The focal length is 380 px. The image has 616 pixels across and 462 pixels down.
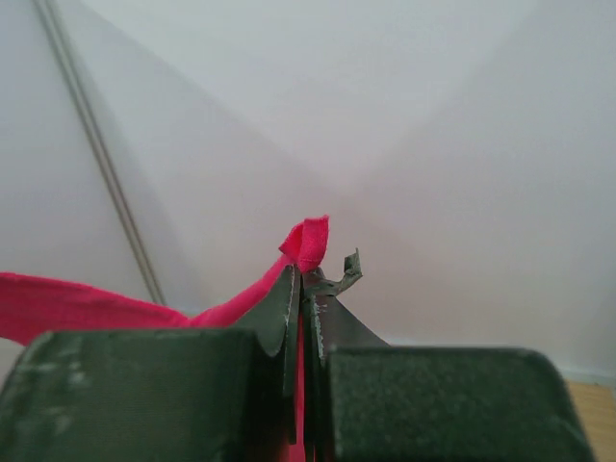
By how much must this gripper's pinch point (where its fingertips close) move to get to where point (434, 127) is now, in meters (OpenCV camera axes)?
(0.224, -0.200, 0.515)

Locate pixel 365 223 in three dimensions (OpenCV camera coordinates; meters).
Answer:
(0.119, -0.014, 0.803)

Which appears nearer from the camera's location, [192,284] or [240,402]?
[240,402]

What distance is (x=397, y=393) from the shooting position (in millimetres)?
31

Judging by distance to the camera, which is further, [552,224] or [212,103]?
[212,103]

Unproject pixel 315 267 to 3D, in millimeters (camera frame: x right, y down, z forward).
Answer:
(2, 14, 140)

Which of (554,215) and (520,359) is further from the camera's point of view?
(554,215)

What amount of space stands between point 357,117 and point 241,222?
391mm

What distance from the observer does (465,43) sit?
0.59 metres

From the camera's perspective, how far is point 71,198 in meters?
0.92

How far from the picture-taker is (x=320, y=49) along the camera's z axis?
26.55 inches

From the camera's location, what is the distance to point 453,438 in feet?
0.10

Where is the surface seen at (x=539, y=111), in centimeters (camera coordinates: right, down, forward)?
(36.6, -19.0, 59.4)

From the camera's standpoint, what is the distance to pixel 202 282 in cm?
108.2

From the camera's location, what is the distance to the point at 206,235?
0.99 meters

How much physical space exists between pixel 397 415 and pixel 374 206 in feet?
2.49

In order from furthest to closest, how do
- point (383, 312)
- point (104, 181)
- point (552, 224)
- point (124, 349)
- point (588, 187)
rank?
point (104, 181), point (383, 312), point (552, 224), point (588, 187), point (124, 349)

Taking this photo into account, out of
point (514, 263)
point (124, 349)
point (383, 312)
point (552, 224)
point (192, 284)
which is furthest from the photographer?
point (192, 284)

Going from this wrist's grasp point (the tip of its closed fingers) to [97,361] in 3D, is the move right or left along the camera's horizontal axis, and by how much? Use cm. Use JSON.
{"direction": "left", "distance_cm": 1.6}

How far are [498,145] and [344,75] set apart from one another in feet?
0.97

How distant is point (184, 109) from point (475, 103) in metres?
0.60

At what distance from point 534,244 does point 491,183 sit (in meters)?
0.14

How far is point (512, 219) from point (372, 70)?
0.37m

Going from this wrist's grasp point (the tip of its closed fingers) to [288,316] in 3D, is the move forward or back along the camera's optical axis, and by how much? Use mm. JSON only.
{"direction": "back", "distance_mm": 56}

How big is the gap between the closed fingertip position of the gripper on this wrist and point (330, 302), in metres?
0.05

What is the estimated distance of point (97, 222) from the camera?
984 millimetres

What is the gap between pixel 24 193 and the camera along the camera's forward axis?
82.0cm
